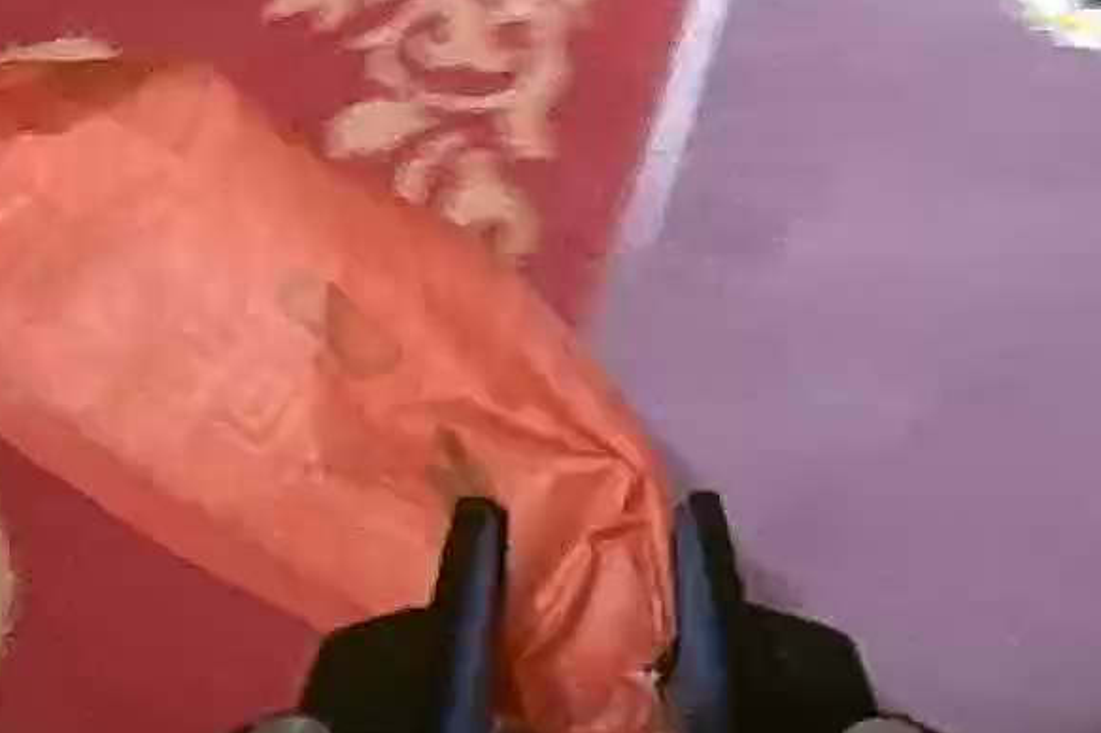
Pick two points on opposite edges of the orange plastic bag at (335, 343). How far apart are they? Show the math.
Real size: about 5.7 cm
Edges: (192, 562), (422, 212)
Size in pixels = sqrt((422 - 192)^2 + (562 - 212)^2) = 419 px
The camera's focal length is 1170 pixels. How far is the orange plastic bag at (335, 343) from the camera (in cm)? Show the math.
Depth = focal length * real size / size in pixels = 1170 * 5.7 / 419 = 15.9 cm
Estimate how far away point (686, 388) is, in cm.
16.9
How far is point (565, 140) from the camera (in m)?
0.201
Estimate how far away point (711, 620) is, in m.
0.099
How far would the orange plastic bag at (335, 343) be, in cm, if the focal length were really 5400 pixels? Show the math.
Depth = focal length * real size / size in pixels = 5400 * 5.7 / 419 = 73.5 cm
